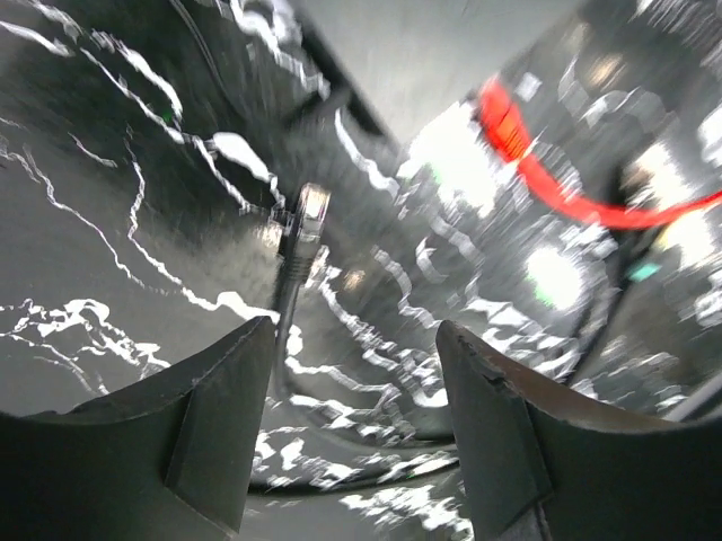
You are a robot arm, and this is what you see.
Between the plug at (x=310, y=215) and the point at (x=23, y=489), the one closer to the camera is the point at (x=23, y=489).
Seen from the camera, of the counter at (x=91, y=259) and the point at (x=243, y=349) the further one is the counter at (x=91, y=259).
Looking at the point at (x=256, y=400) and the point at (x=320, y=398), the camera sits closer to the point at (x=256, y=400).
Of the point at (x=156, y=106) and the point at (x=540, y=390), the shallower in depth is the point at (x=540, y=390).
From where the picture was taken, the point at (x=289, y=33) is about 0.169 meters away.
